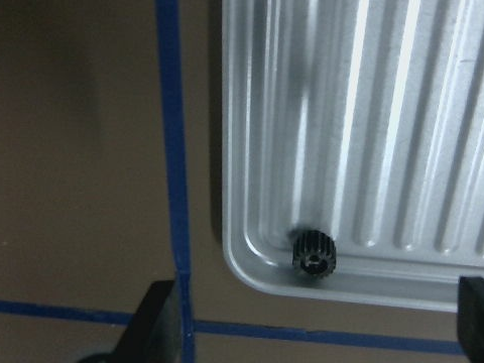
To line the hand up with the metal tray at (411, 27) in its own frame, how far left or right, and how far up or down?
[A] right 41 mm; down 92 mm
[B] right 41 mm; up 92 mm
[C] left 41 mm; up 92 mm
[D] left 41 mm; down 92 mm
[B] right 41 mm; up 92 mm
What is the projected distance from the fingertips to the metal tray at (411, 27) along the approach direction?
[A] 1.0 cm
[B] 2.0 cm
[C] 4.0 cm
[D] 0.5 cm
[C] 4.0 cm
